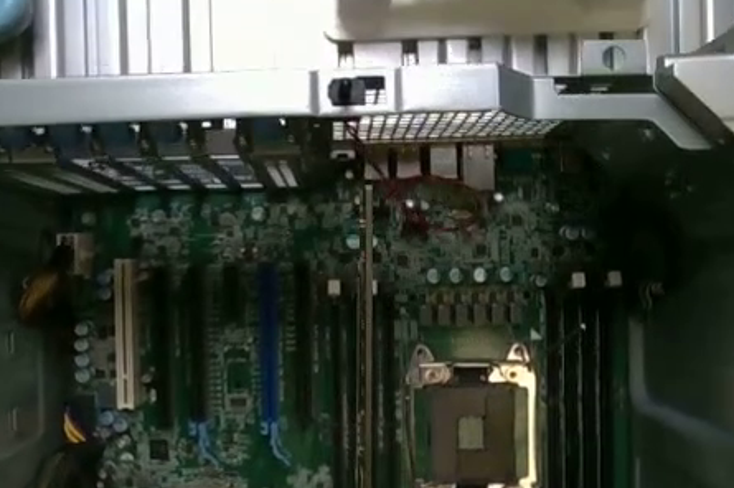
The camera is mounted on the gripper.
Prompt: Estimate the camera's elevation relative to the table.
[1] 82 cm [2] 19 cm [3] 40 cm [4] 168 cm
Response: 3

